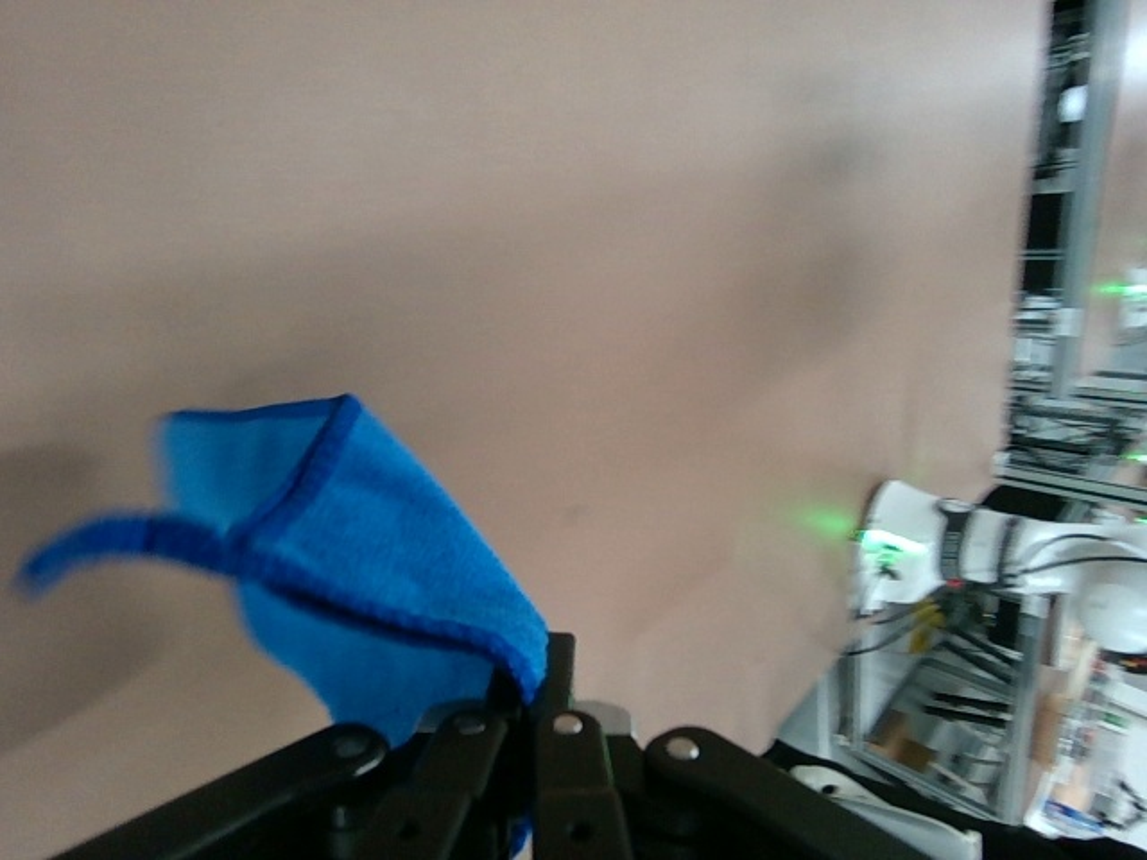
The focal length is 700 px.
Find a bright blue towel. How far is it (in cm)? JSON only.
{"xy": [371, 586], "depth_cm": 18.8}
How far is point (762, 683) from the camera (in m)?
0.964
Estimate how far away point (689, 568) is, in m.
0.787
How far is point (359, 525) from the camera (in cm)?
20.0
